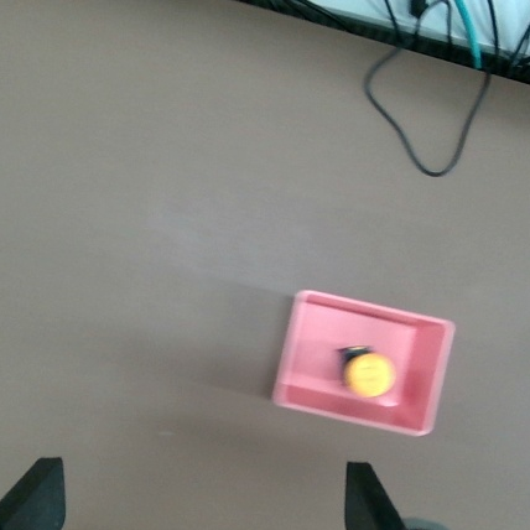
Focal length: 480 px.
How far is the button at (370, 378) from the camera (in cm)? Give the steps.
Actual size ~ 4.0 cm
Edges: (370, 353), (370, 398)
Apparent size = 398 - 353 = 45 px
Depth = focal length * actual size / apparent size = 480 * 4.0 / 45 = 42.7 cm
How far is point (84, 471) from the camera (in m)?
0.501
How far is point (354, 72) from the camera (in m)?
0.500
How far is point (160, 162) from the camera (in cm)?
49.9
